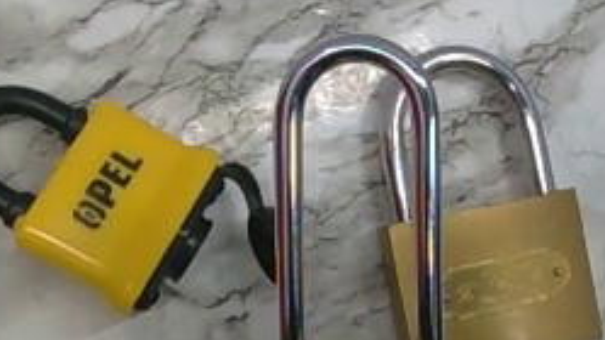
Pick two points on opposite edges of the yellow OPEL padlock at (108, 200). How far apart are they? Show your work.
Actual size ≈ 4.2 cm
Edge pixels: (74, 272), (147, 121)
Apparent size = √((147 - 74)² + (272 - 121)²) = 168 px
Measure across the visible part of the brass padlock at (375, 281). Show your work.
Actual size ≈ 2.4 cm
Edge pixels: (278, 281), (440, 281)
Apparent size = 440 - 278 = 162 px
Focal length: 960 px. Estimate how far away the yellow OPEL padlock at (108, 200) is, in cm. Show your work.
Depth = focal length × actual size / apparent size = 960 × 4.2 / 168 = 24.0 cm
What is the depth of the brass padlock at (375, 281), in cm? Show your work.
Depth = focal length × actual size / apparent size = 960 × 2.4 / 162 = 14.2 cm
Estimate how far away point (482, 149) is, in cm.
30.7
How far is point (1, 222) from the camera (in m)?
0.25
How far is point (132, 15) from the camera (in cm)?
26.6
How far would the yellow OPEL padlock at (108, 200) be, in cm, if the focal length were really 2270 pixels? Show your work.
Depth = focal length × actual size / apparent size = 2270 × 4.2 / 168 = 56.8 cm
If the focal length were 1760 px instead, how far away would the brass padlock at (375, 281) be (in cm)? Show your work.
Depth = focal length × actual size / apparent size = 1760 × 2.4 / 162 = 26.1 cm
